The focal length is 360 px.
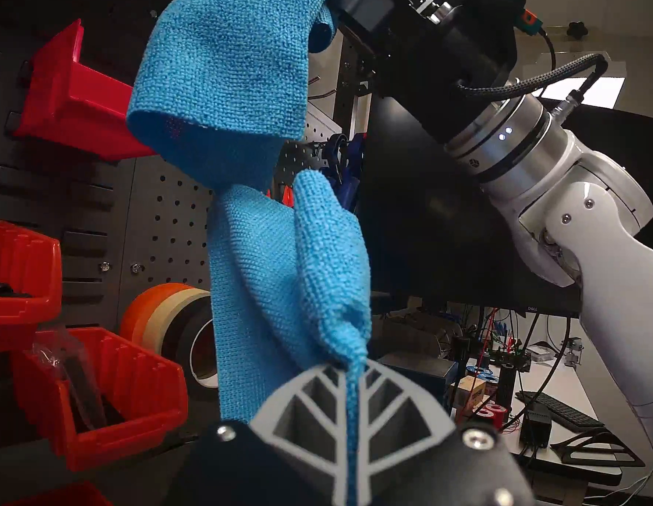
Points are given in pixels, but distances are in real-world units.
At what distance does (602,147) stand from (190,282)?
0.672 meters

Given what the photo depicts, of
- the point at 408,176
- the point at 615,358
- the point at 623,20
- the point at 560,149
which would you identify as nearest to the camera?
the point at 615,358

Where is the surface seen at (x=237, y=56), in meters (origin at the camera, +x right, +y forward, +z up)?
(-0.040, 0.157, 0.088)

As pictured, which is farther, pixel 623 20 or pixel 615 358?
pixel 623 20

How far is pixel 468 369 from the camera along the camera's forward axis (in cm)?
123.6

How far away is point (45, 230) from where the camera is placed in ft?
1.085

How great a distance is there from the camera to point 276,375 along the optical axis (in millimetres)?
136

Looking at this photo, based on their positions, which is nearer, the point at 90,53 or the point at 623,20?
the point at 90,53

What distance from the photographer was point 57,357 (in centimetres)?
25.4

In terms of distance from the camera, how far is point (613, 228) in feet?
0.686

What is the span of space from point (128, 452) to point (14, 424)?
0.524 feet

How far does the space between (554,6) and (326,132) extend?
2159mm

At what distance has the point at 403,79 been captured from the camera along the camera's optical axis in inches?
9.06

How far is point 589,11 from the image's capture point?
5.847ft

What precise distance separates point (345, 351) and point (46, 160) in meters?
0.373

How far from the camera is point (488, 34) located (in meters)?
0.224

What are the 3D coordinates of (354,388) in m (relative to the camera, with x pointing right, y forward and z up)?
(0.008, 0.102, -0.040)

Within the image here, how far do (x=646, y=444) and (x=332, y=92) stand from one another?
253.4cm

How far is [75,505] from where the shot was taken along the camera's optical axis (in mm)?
312

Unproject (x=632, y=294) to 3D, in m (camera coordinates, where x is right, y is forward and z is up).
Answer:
(0.193, 0.194, -0.025)

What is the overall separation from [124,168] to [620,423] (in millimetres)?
2604

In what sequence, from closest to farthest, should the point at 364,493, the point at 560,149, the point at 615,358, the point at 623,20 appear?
1. the point at 364,493
2. the point at 615,358
3. the point at 560,149
4. the point at 623,20

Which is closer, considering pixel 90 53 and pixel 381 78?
pixel 381 78
